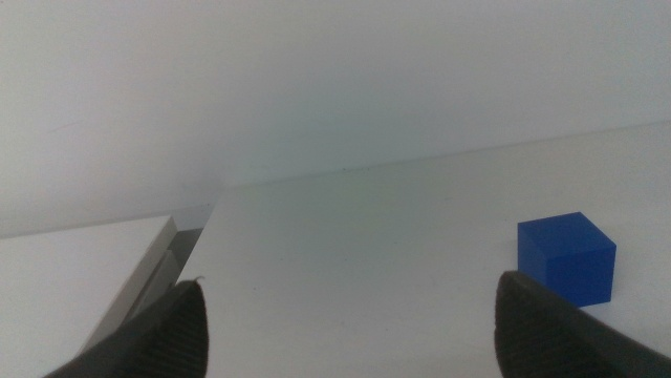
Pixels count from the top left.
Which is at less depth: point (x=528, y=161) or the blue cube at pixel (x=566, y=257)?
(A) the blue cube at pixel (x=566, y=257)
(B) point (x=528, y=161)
A
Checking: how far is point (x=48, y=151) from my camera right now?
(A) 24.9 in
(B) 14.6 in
A
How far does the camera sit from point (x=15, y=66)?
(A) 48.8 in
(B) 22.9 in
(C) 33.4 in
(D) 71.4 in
B
